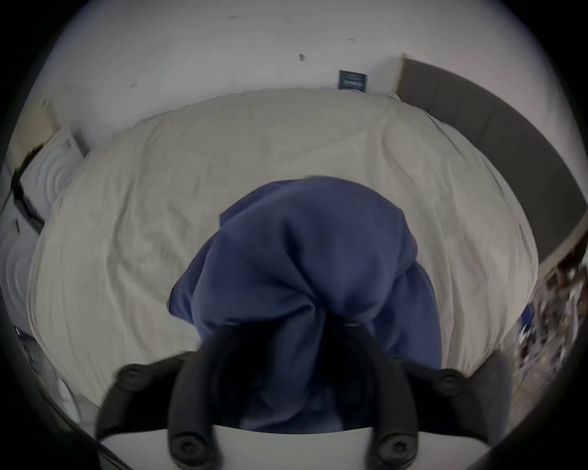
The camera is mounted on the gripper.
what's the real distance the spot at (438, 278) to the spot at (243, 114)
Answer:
Approx. 47.1 cm.
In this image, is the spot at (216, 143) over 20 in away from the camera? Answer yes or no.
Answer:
No.
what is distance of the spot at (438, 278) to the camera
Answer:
Approx. 14.9 cm.
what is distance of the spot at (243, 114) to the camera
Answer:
Approx. 33.3 cm.
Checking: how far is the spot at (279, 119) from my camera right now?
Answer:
Approx. 30.7 cm.
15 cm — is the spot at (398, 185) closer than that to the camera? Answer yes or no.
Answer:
No.
